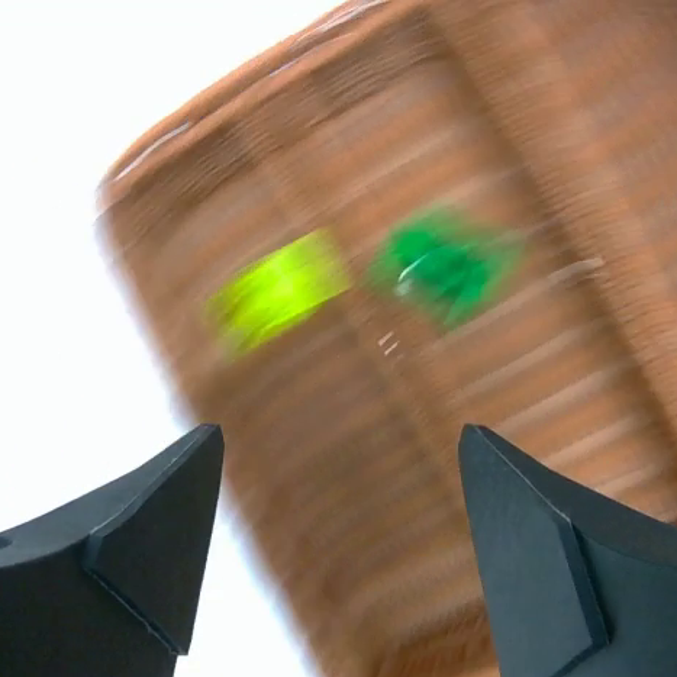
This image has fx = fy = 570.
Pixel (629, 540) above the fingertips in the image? no
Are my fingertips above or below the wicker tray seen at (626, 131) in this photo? below
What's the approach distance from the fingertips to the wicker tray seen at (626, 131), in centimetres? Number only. 17
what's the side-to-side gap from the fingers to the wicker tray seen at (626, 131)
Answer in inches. right by 5
